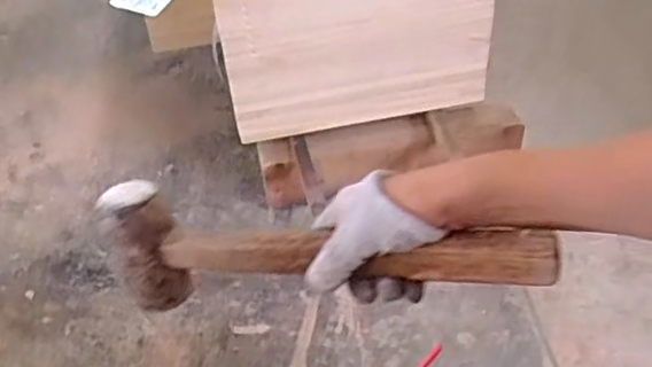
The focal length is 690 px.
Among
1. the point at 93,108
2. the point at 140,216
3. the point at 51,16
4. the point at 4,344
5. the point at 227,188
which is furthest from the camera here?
the point at 51,16

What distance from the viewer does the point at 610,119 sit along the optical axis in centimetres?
148.2

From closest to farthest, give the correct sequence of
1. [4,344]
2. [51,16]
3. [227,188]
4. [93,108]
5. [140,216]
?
[140,216], [4,344], [227,188], [93,108], [51,16]

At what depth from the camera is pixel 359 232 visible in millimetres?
457

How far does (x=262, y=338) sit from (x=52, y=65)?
2.648ft

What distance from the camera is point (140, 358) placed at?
0.972 meters

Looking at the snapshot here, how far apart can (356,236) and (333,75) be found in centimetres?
60.7

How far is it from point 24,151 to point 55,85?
0.193 meters

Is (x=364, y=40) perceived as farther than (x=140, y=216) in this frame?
Yes

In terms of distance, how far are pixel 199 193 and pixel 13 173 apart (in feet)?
1.116

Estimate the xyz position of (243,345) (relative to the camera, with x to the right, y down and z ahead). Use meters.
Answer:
(-0.116, 0.229, 0.978)

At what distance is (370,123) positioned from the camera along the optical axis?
110.5 cm

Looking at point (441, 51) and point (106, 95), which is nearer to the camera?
point (441, 51)

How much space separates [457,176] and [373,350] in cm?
57.6

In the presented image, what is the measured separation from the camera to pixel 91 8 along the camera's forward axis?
1546mm

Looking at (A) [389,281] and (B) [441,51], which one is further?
(B) [441,51]

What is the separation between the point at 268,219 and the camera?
1.121m

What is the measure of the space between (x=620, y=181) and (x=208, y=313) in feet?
2.351

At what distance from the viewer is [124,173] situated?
1171 mm

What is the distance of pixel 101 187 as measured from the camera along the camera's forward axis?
116.4 cm

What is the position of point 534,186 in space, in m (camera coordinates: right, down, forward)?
(0.131, 0.002, 0.435)

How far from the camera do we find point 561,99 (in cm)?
149.0

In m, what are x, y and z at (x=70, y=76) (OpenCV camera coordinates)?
(-0.519, -0.218, 1.408)
